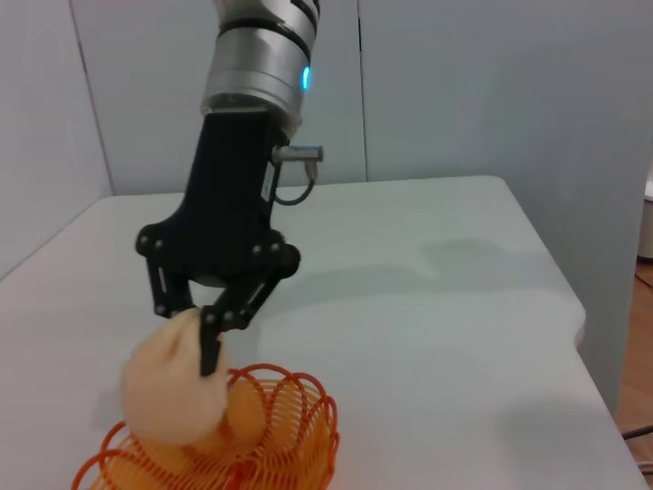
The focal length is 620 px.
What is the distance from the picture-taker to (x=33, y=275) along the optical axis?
0.681 metres

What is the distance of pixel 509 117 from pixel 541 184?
106mm

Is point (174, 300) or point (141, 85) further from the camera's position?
point (141, 85)

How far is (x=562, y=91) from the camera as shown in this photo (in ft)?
2.644

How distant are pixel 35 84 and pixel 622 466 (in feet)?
2.317

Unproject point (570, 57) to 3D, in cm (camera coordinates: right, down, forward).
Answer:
(31.4, -23.8, 78.7)

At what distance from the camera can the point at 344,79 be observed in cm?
83.1

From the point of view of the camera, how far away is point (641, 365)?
1.552 meters

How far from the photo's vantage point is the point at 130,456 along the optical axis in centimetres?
34.9

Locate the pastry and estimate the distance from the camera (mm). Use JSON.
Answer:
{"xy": [174, 379], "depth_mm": 310}

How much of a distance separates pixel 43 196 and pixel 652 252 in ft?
5.559

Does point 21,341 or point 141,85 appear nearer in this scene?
point 21,341

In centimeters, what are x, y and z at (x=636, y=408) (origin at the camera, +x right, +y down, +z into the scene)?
(71.3, 36.4, 141.5)

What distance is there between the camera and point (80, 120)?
32.98 inches

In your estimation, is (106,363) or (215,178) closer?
(215,178)

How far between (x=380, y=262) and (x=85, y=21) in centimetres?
51.5

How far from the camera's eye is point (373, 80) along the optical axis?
0.829 meters

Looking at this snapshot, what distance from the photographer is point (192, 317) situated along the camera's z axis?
0.327 meters
